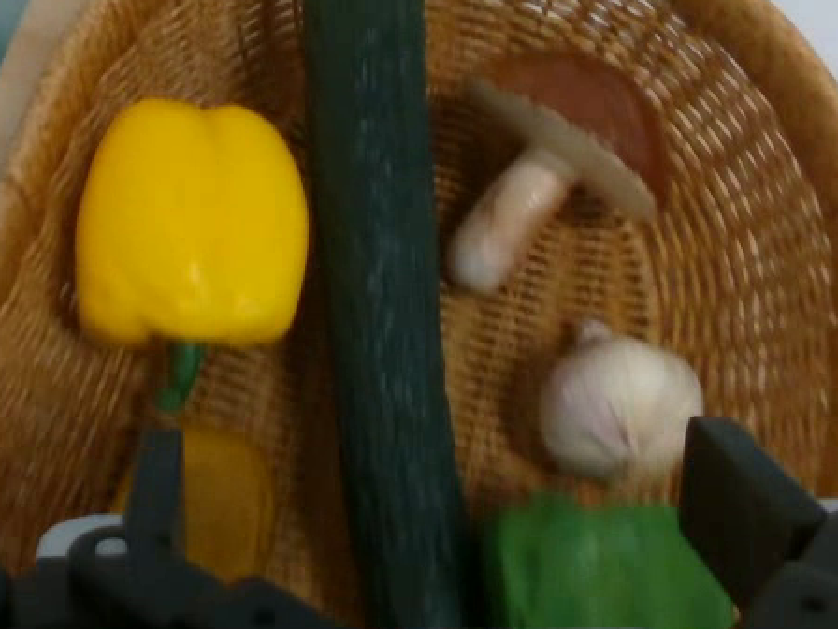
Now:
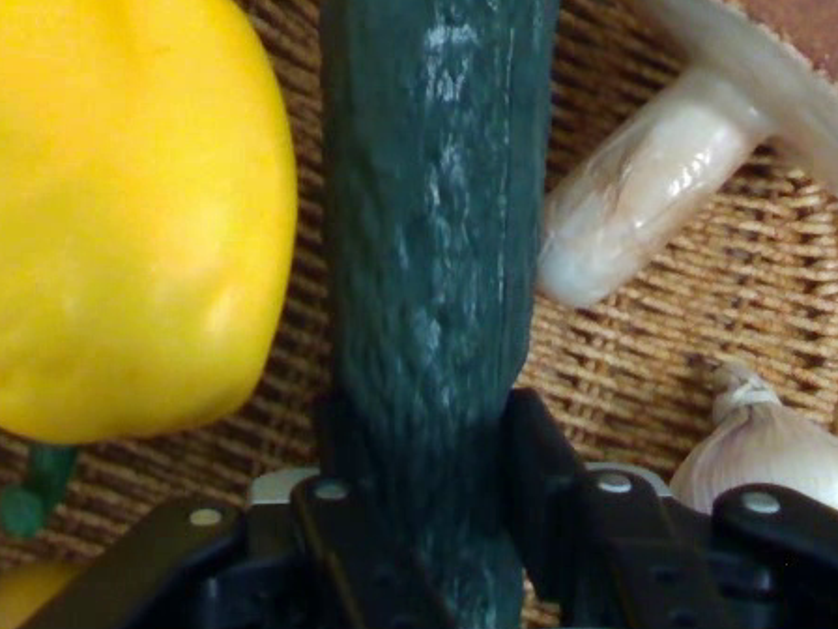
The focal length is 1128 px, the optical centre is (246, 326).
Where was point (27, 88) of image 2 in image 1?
[169, 162]
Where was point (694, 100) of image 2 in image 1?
[529, 161]
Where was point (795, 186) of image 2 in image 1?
[618, 221]
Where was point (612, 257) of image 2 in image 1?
[496, 254]
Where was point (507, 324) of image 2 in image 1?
[424, 266]
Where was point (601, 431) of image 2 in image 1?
[511, 369]
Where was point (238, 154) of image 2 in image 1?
[275, 189]
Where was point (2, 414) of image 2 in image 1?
[165, 323]
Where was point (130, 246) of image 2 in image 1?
[224, 232]
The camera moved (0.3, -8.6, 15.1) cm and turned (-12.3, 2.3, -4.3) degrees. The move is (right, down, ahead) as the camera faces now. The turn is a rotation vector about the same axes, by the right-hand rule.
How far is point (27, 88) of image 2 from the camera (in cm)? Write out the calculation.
In image 1: (169, 162)
Lens distortion: small
Corrected for the turn = (169, 162) rotated by (12.3, -2.3, 4.3) degrees = (140, -106)
Shift in y = -106 − 88 = -194 px
Pixels from centre = -106 − 326 = -432 px
Depth = (focal length × move down − pixels from centre × move ahead) ÷ shift = (1128 × (-8.6) − (-432) × 15.1) ÷ (-194) = (-9700.8 − (-6523.2)) ÷ (-194) = -3177.6 ÷ (-194) = 16.4 cm
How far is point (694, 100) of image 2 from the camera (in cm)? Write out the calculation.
In image 1: (529, 161)
Lens distortion: small
Corrected for the turn = (529, 161) rotated by (12.3, -2.3, 4.3) degrees = (517, -74)
Shift in x = 517 − 694 = -177 px
Pixels from centre = 517 − 246 = 271 px
Depth = (focal length × move right − pixels from centre × move ahead) ÷ shift = (1128 × 0.3 − 271 × 15.1) ÷ (-177) = (338.4 − 4092.1) ÷ (-177) = -3753.7 ÷ (-177) = 21.2 cm
